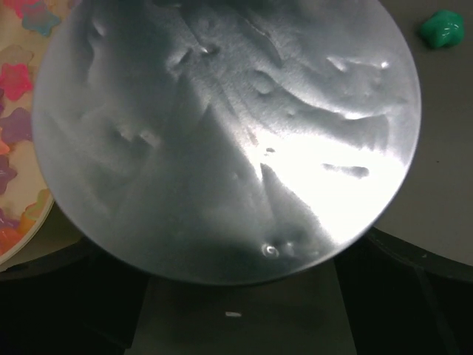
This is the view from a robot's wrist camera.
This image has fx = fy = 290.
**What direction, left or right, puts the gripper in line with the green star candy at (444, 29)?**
right

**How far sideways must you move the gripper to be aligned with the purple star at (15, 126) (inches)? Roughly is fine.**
left: 5 inches

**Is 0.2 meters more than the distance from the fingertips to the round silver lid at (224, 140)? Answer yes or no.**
yes

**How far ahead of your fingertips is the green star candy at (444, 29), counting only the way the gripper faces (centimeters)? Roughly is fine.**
10 centimeters

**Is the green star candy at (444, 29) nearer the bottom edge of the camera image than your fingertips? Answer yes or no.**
no

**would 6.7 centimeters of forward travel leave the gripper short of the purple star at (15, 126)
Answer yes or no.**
no

